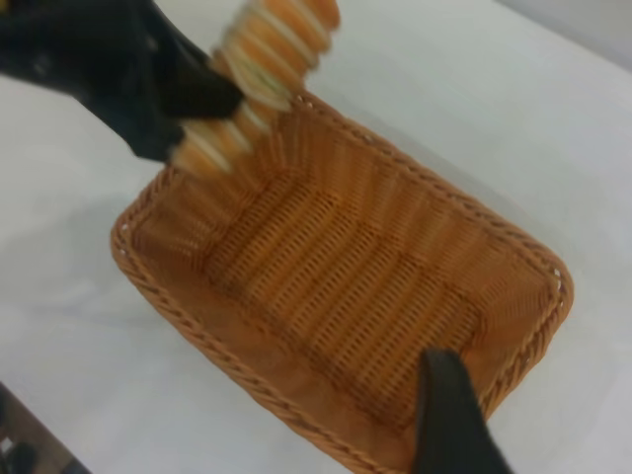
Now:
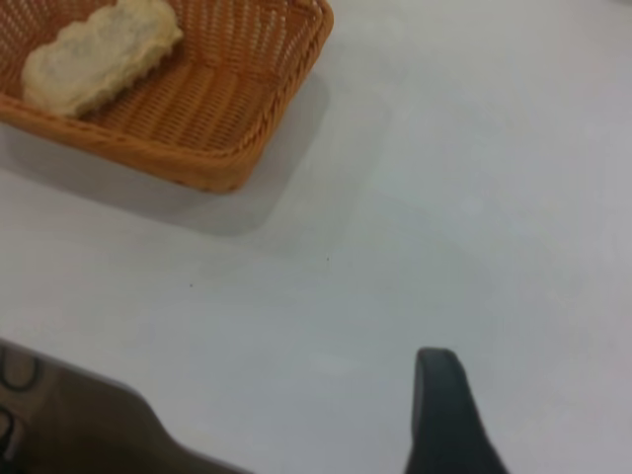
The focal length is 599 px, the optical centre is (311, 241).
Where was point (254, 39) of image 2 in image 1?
[471, 264]
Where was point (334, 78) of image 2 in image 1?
hidden
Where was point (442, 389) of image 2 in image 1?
on the gripper
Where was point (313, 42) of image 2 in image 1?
[539, 335]
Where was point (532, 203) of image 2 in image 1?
out of view
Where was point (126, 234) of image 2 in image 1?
[287, 454]
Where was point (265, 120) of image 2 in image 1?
hidden
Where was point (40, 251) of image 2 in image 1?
[206, 449]
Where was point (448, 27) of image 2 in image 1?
out of view
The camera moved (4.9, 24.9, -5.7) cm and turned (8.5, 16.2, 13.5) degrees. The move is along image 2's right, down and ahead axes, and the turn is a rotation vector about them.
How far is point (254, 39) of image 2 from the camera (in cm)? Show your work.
In image 1: (471, 264)
Lens distortion: small
With the camera's turn undone = (471, 264) rotated by (-8.5, -16.2, -13.5) degrees = (311, 334)
Disparity in y = 334 - 39 = 295 px
Pixels from centre = 334 - 241 = 93 px
Depth = (focal length · move down - pixels from centre · move ahead) / disparity = (599 · 24.9 - 93 · (-5.7)) / 295 = (14915.1 - (-530.1)) / 295 = 15445.2 / 295 = 52.4 cm
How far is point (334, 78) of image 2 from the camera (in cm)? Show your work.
In image 1: hidden, so can't triangulate
Depth by eye ≈ 57.3 cm
